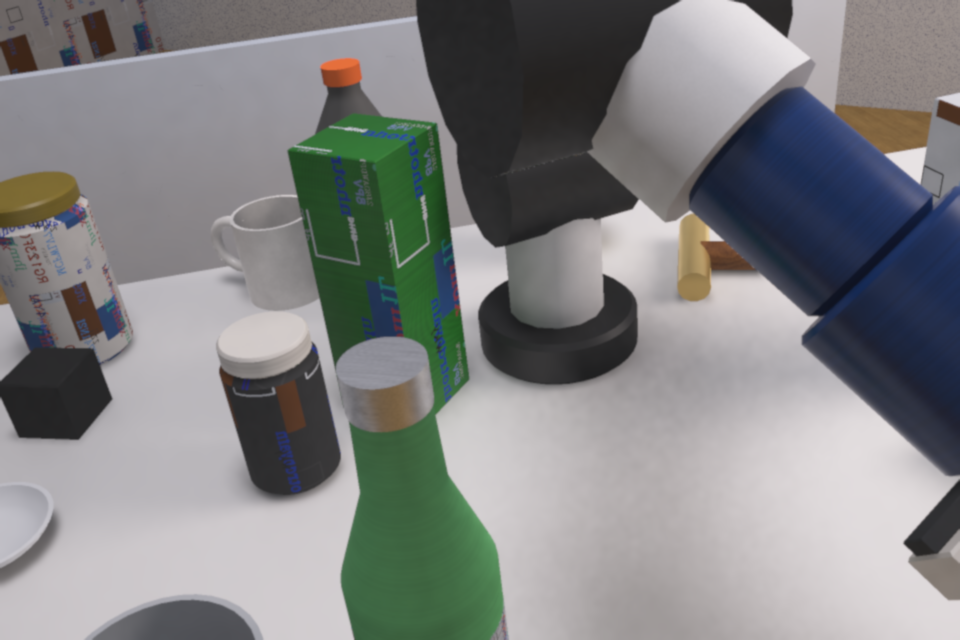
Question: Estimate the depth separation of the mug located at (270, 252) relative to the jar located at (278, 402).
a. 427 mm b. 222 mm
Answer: b

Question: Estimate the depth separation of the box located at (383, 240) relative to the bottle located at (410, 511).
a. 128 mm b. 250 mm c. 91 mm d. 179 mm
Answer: b

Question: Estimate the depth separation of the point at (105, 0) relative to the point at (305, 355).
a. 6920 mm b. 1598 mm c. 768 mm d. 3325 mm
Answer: d

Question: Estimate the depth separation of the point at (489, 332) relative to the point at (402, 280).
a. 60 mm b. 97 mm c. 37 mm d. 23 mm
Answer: b

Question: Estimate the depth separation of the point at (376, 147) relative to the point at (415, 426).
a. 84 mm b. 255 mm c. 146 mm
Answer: b

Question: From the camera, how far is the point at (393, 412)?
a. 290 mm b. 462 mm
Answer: a

